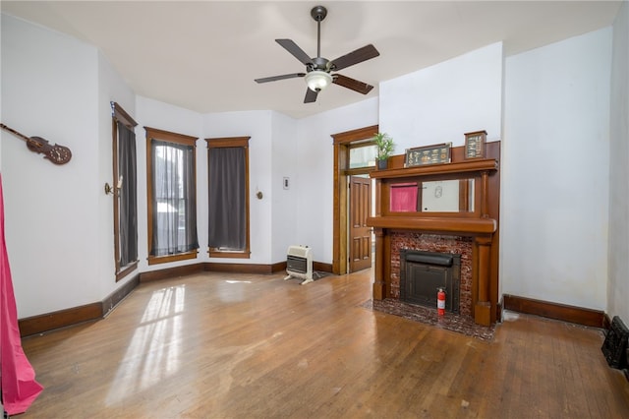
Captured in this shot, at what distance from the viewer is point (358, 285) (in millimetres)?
4680

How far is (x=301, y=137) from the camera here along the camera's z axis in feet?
19.6

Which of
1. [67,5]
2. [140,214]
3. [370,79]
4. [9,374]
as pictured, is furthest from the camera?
[140,214]

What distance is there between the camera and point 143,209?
483 centimetres

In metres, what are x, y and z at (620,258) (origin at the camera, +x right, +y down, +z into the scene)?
(2.93, 0.47, 2.64)

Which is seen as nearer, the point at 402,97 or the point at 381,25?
the point at 381,25

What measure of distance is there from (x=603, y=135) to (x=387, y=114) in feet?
7.93

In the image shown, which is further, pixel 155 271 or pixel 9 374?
pixel 155 271

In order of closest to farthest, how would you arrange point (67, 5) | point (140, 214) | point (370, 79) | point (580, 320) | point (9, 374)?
point (9, 374) → point (67, 5) → point (580, 320) → point (370, 79) → point (140, 214)

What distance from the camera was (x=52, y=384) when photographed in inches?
81.7

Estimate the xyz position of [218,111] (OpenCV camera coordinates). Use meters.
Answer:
(-1.94, -1.98, 5.57)

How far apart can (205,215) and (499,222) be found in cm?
503

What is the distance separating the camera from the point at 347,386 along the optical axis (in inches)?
81.3

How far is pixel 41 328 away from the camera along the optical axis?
2.88 metres

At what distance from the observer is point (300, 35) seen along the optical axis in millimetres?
3051

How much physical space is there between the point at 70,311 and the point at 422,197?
14.4 feet

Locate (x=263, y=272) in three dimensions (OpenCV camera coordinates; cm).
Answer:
(-101, 126, 548)

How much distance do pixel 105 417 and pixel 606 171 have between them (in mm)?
5036

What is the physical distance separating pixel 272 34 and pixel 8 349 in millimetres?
3431

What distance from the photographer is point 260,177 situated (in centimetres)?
553

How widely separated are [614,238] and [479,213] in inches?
49.0

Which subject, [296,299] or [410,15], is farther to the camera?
[296,299]

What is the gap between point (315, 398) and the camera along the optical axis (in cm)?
193
